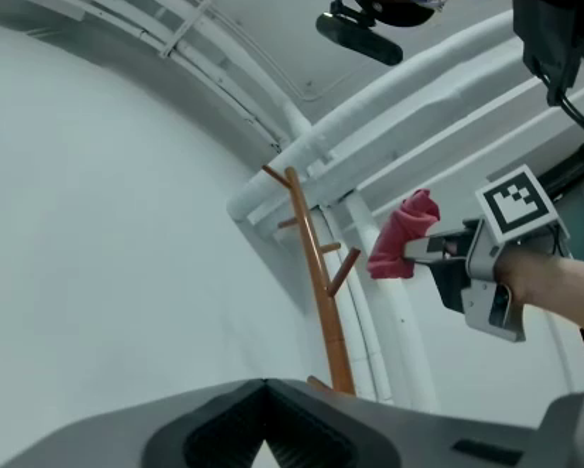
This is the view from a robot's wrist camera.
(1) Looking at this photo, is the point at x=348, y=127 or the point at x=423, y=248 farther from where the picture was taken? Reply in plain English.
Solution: The point at x=348, y=127, I'd say.
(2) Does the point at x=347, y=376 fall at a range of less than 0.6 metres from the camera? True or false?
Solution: true
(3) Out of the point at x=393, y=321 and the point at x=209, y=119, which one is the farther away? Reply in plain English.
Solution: the point at x=209, y=119
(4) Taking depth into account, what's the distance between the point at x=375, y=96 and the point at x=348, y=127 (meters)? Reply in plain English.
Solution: My estimate is 0.155 metres.
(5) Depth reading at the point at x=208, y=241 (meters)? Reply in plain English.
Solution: I'd estimate 0.814 metres.
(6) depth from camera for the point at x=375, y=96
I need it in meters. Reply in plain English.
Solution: I'd estimate 0.746 metres.
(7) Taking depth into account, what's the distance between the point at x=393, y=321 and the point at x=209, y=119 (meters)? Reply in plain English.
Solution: It's about 1.751 metres.
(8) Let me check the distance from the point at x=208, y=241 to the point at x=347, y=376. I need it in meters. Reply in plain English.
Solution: Estimated: 0.712 metres.
